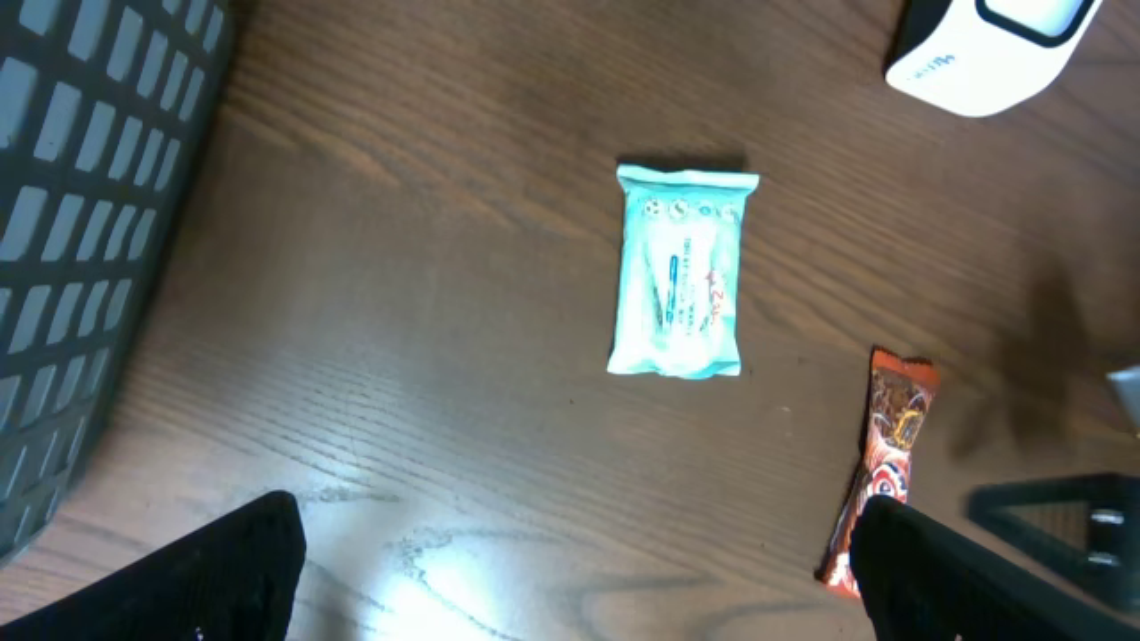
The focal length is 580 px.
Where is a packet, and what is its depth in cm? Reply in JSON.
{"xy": [674, 335], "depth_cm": 36.0}
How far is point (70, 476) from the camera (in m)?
0.314
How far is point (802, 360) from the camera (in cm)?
40.6
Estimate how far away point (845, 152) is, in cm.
40.2
